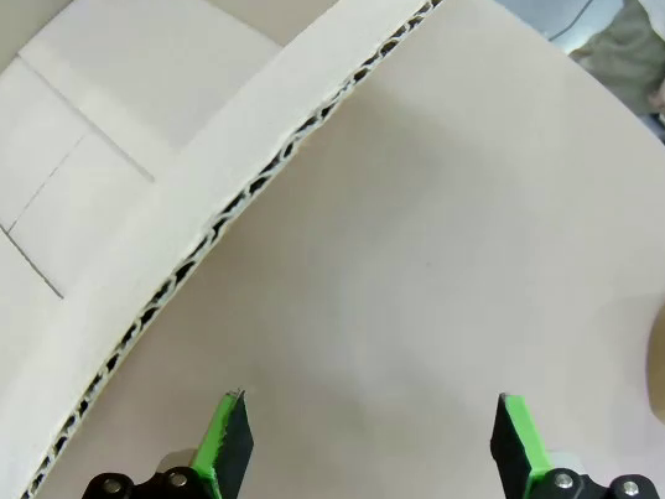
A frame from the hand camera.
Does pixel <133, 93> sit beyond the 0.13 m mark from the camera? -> Yes.
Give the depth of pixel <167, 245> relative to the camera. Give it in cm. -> The depth is 14 cm.
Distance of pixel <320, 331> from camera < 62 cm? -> Yes.
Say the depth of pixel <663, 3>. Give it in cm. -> Depth: 63 cm.
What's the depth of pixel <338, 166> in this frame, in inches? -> Its depth is about 11 in.
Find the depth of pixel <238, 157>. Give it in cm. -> 15 cm.
